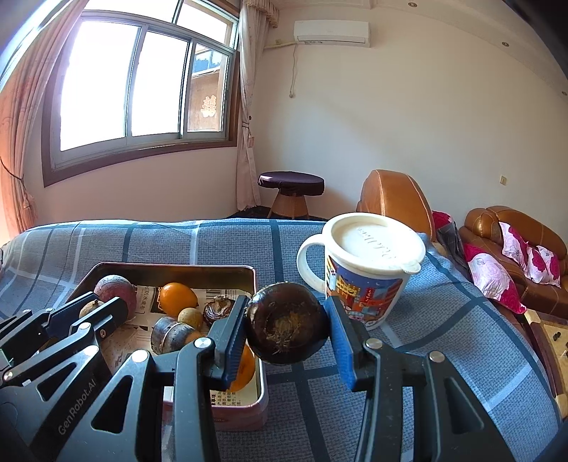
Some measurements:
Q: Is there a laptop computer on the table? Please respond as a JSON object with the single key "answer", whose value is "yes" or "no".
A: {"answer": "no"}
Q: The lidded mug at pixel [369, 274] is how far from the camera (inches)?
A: approximately 6.3 in
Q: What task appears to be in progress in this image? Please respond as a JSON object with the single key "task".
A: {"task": "moving a dark round item into or out of a tray of fruit-like objects"}
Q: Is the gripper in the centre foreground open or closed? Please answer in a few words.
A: Closed around an object
